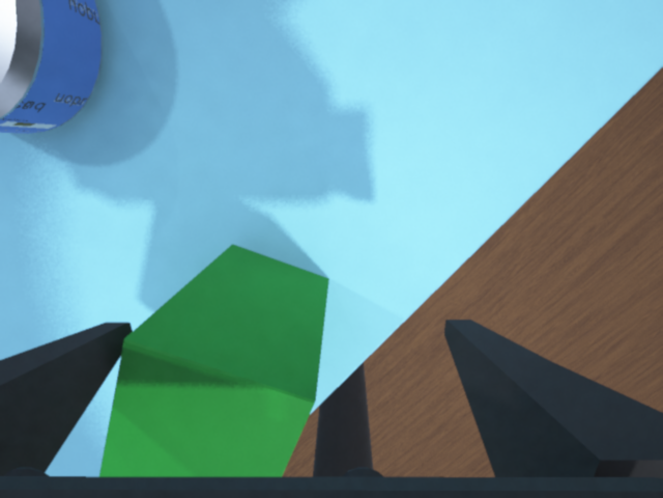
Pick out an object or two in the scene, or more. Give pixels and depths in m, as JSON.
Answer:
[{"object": "block", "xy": [220, 374], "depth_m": 0.079}]

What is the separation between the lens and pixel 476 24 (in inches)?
4.80

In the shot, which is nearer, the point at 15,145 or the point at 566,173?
the point at 15,145

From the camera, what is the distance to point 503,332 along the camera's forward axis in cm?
101.9

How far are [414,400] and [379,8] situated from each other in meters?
1.212

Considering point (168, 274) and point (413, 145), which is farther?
point (168, 274)

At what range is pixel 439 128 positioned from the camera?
5.27 inches

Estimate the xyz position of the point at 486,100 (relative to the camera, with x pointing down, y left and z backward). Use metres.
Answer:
(-0.061, -0.064, -0.130)

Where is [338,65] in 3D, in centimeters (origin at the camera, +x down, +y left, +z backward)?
(-7.4, -0.3, -12.8)

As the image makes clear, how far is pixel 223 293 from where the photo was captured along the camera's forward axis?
112 millimetres

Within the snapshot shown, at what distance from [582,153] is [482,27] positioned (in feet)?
3.157

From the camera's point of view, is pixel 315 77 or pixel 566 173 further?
pixel 566 173

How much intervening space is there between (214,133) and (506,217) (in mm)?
136

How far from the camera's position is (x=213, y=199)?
5.79 inches

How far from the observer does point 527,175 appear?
0.139 metres

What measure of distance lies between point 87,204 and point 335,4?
0.465ft

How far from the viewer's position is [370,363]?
1.076 metres

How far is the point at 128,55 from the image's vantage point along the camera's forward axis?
13.0 centimetres
